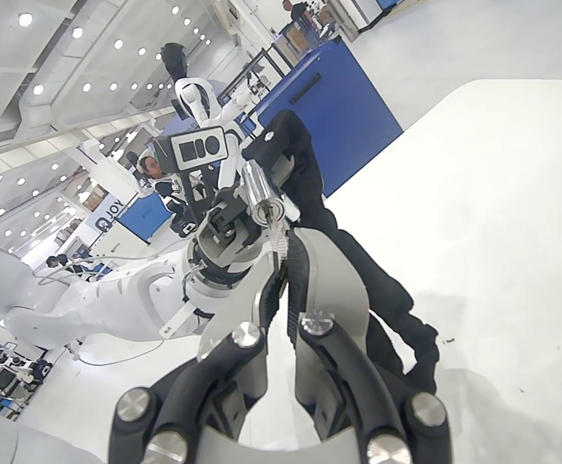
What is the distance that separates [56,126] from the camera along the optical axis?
207.09 inches

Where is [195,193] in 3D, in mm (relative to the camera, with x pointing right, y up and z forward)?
(-82, 39, 296)

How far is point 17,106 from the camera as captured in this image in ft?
14.360

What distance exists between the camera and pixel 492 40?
214.5 cm

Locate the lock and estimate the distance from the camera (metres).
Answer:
(255,184), 0.178 metres

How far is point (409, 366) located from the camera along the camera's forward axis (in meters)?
0.306

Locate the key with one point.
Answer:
(278, 232)

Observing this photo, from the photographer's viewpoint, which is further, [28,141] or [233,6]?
[233,6]

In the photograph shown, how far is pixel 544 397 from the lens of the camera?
0.733 feet

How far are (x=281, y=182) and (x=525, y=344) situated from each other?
257 mm

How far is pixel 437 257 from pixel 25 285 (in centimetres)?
57.2

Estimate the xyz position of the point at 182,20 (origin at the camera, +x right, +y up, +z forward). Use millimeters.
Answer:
(-1839, 4022, 5707)

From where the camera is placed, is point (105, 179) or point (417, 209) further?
point (105, 179)

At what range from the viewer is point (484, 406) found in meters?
0.245

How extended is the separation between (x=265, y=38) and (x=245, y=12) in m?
0.595

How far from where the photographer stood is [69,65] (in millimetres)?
4567

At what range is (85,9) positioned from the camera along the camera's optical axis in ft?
13.402

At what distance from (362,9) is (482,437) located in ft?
20.343

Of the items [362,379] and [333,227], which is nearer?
[362,379]
